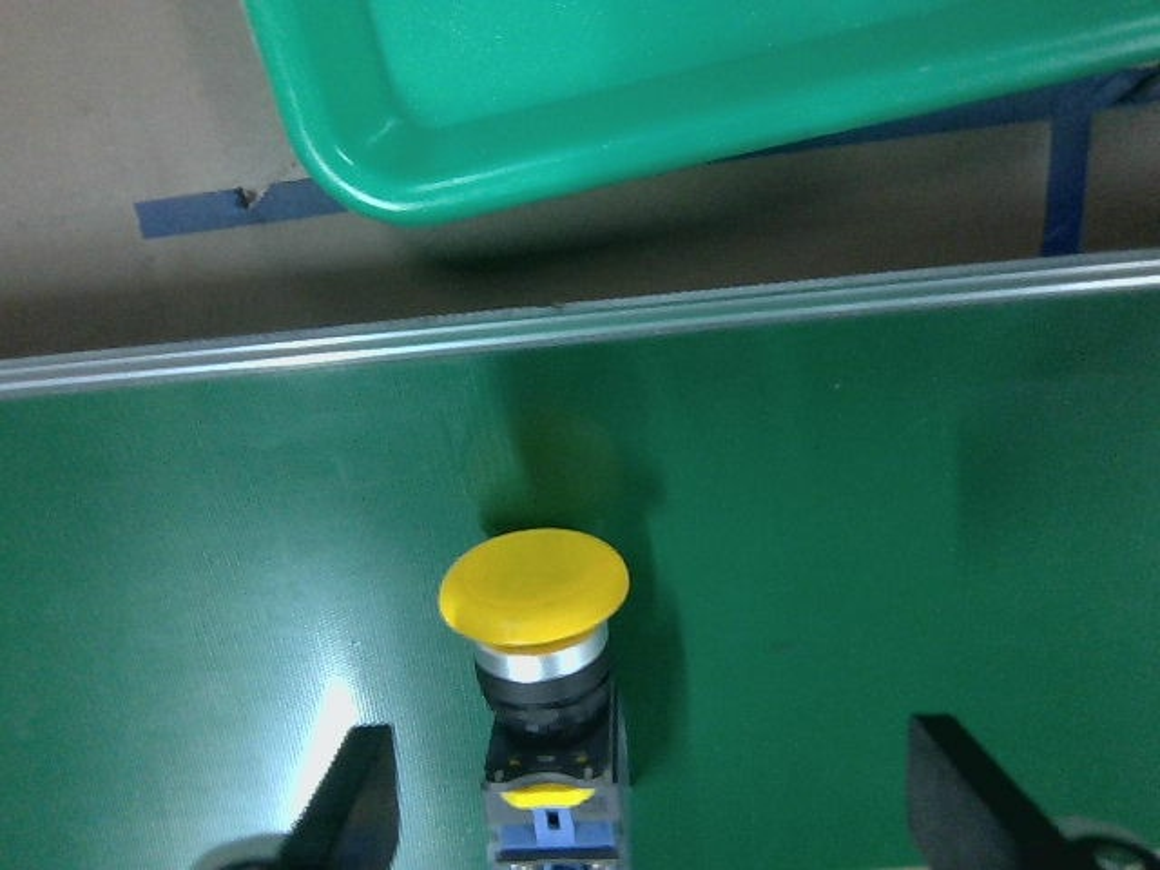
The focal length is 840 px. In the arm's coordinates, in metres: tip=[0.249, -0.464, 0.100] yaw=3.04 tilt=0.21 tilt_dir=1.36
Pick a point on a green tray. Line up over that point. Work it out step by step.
Green tray: at (432, 109)
Going straight down, the gripper lands at: (638, 636)
Gap right in the picture ≈ -0.050 m
Gap up in the picture ≈ 0.118 m
Picture right, in the arm's axes = (cos(yaw), sin(yaw)) = (cos(3.04), sin(3.04)) = (-0.995, 0.101)
Picture up, in the arm's axes = (-sin(yaw), cos(yaw)) = (-0.101, -0.995)
Move = gap right × picture right + gap up × picture up = -0.050 × (-0.995, 0.101) + 0.118 × (-0.101, -0.995) = (0.038, -0.122) m
Goal = tip + move = (0.249, -0.464) + (0.038, -0.122) = (0.287, -0.586) m
Distance to move = √(0.038² + (-0.122)²) = 0.128 m
Lined up before the move (within 0.02 m)? 0.128 ≥ 0.02, so no
